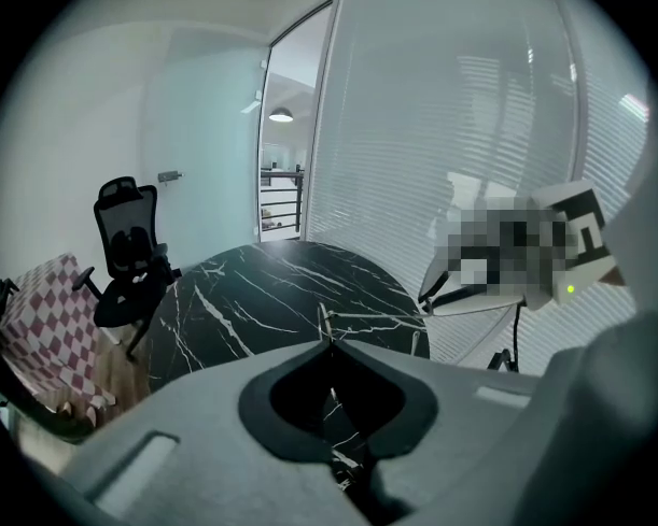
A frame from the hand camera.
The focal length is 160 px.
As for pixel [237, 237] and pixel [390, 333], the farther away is pixel [237, 237].
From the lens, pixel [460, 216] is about 18.0 in away.
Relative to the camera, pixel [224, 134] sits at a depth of 43.6 in.
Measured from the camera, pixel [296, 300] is 18.1 in away.
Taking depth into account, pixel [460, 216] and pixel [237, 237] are 75.3 in apart.
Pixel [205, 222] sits 53.0 in from the camera.
